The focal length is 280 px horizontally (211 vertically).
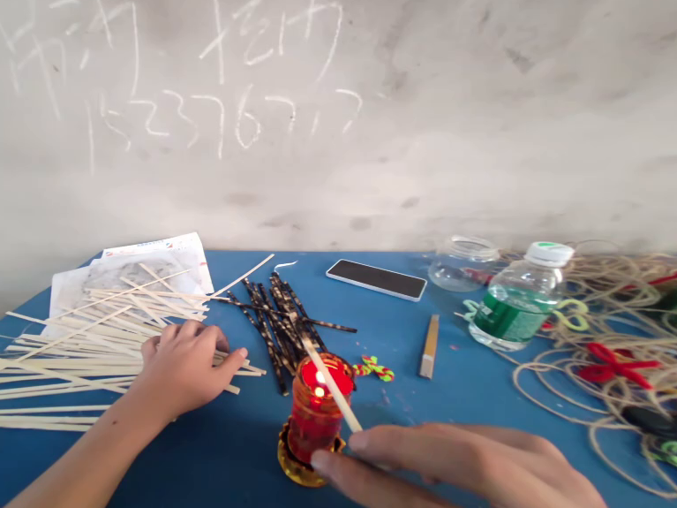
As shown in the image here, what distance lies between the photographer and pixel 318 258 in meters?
0.629

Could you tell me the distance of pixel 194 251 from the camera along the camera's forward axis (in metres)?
0.595

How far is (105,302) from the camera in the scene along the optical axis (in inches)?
15.17

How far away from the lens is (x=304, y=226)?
0.651 meters

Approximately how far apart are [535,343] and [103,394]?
0.548 meters

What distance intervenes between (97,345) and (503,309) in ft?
1.693

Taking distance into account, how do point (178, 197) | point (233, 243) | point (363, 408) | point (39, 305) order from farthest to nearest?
point (233, 243)
point (178, 197)
point (39, 305)
point (363, 408)

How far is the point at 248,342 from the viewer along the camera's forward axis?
0.363 meters

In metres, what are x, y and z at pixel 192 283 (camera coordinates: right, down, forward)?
(-0.269, 0.075, 0.472)

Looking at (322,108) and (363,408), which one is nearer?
(363,408)

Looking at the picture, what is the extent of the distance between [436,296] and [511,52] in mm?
513

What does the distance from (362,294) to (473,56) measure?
0.523 m

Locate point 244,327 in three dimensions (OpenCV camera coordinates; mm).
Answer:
(-135, 142, 389)

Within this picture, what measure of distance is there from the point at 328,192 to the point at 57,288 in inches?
23.22

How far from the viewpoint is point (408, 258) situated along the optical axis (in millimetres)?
667

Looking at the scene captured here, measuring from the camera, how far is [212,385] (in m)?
0.254

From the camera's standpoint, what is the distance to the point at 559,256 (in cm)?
35.9

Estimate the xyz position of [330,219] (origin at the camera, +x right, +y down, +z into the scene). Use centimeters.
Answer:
(-2.0, -10.6, 64.7)

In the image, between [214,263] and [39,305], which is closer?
[39,305]

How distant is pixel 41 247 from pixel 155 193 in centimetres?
39.7

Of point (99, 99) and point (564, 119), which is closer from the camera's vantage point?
point (99, 99)

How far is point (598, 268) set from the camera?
63.1 centimetres

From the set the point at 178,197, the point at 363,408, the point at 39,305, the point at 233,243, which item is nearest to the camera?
the point at 363,408
